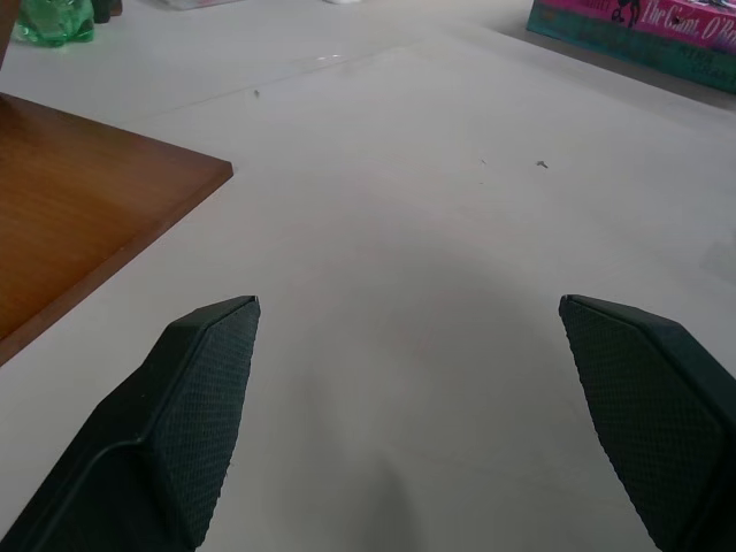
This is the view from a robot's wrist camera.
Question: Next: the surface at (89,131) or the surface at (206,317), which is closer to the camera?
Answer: the surface at (206,317)

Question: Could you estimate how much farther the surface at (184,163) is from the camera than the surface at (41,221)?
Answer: 43 millimetres

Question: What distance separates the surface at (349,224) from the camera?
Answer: 233 millimetres

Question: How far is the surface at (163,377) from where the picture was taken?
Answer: 64 millimetres

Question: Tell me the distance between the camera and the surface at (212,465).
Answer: 73 millimetres

